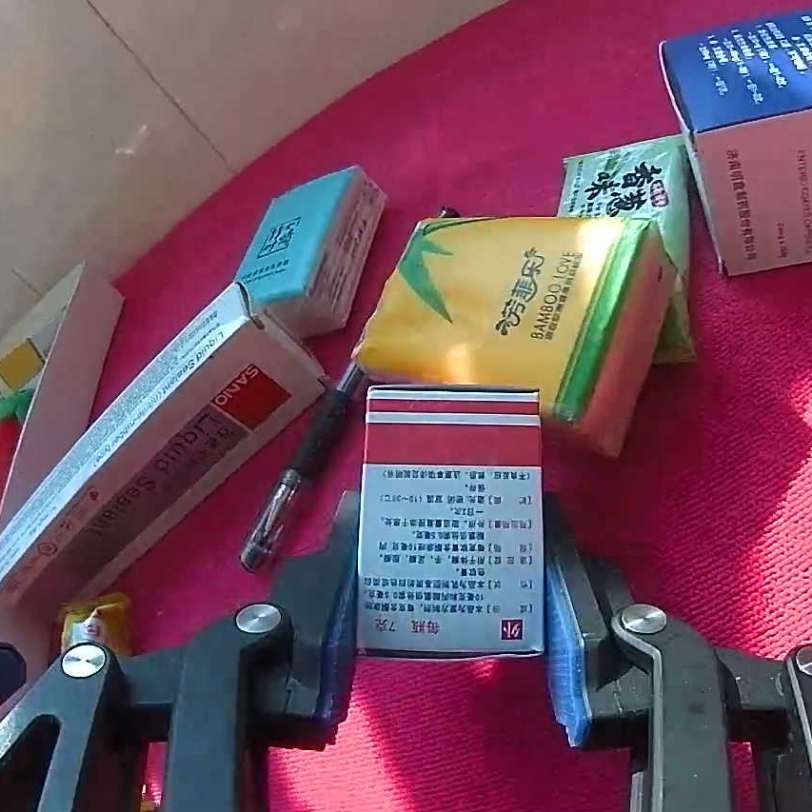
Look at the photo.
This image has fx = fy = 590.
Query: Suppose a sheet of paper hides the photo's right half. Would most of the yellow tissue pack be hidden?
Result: yes
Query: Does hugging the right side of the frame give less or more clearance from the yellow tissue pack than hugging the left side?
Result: less
